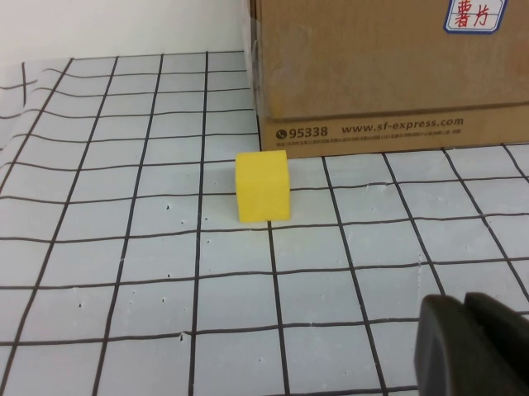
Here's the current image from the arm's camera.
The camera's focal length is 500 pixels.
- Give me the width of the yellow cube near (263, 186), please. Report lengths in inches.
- About 1.4 inches across.
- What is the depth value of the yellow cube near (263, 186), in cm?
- Depth: 33.0 centimetres.
